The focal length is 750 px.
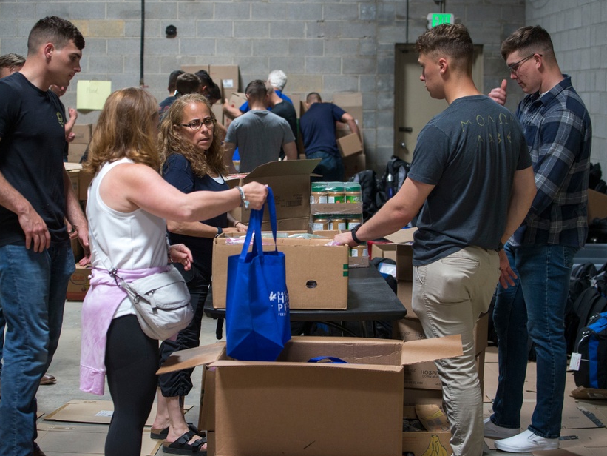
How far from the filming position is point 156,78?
26.7ft

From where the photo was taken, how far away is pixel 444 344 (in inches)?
76.9

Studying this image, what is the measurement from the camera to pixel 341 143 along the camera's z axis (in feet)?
24.7

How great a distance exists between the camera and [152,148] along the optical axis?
6.65 ft

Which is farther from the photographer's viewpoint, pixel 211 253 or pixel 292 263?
pixel 211 253

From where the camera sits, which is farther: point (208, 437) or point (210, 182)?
point (210, 182)

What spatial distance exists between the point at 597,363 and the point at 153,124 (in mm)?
2513

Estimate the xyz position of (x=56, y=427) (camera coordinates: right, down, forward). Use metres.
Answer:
(-1.03, 0.83, 3.09)

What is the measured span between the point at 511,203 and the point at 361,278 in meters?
0.68

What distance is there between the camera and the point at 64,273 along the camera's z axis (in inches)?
99.4

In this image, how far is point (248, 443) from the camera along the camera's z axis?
74.8 inches

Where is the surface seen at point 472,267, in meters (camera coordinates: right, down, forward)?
(0.50, 0.12, 2.25)

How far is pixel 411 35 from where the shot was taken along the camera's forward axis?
813 centimetres

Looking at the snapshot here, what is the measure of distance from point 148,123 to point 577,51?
5.31 metres

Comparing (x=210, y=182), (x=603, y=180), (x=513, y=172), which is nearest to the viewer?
(x=513, y=172)

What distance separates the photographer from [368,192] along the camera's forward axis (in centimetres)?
718

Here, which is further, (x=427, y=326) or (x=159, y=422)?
(x=159, y=422)

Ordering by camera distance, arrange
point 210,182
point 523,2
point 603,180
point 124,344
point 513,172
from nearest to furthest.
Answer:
1. point 124,344
2. point 513,172
3. point 210,182
4. point 603,180
5. point 523,2

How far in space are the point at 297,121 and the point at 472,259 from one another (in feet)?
18.3

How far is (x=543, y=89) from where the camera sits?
2.80 m

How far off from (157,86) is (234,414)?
22.1ft

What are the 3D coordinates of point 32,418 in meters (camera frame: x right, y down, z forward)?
(-0.87, 0.61, 2.38)

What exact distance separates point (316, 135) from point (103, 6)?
2887mm
